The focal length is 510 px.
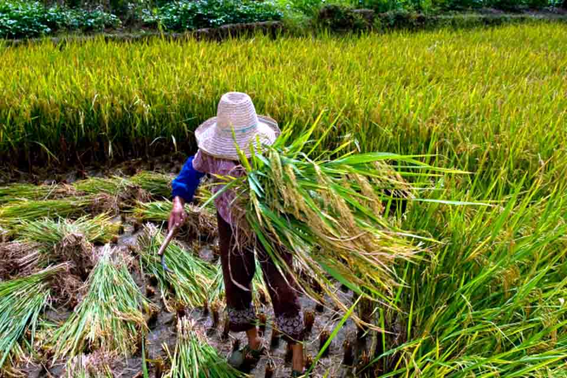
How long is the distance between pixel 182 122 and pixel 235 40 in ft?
5.52

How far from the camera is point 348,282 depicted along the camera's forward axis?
47.6 inches

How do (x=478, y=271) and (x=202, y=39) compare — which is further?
(x=202, y=39)

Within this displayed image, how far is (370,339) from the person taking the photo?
5.65 feet

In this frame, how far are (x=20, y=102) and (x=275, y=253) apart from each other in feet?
6.97

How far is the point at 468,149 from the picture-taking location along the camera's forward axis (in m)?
2.08

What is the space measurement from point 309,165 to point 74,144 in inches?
79.6

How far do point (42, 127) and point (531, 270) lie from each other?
243cm

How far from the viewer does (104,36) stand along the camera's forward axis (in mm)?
4320

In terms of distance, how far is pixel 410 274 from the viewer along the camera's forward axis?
5.24ft

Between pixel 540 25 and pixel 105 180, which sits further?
pixel 540 25

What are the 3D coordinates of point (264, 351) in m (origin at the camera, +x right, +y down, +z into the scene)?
(-0.06, 0.54, 1.67)

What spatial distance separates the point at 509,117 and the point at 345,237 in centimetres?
174

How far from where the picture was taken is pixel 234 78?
304 centimetres

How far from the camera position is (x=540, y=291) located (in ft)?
4.51

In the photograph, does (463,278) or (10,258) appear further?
(10,258)

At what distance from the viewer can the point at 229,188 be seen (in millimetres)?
1331

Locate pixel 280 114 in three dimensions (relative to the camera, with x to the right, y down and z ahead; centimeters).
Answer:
(-1, -39, 270)

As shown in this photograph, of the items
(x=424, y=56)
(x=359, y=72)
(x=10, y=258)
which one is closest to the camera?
(x=10, y=258)

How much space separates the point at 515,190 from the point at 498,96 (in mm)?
1698

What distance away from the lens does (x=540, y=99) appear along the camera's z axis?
298 cm

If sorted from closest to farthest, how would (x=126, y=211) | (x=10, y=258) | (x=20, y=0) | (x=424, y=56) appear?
1. (x=10, y=258)
2. (x=126, y=211)
3. (x=424, y=56)
4. (x=20, y=0)

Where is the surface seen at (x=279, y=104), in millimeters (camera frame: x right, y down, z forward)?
(-21, -461, 2762)
